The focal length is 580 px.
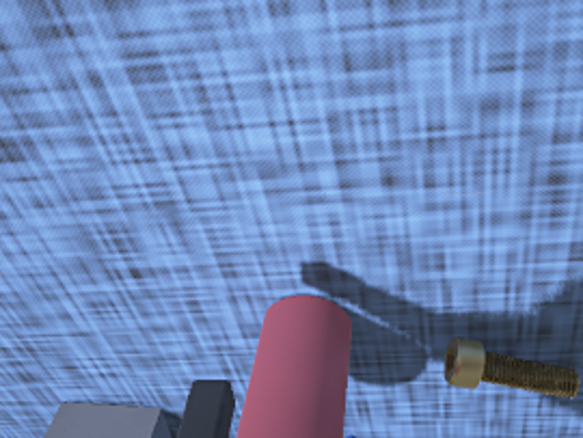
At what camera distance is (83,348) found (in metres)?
0.218

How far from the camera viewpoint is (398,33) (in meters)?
0.121

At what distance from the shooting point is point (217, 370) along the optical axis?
0.216 metres

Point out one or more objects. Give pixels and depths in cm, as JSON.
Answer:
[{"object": "bolt", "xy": [504, 370], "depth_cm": 17.6}]

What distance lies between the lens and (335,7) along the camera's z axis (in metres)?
0.120

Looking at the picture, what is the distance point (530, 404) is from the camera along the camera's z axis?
0.672ft

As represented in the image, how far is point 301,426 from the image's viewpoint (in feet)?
0.487
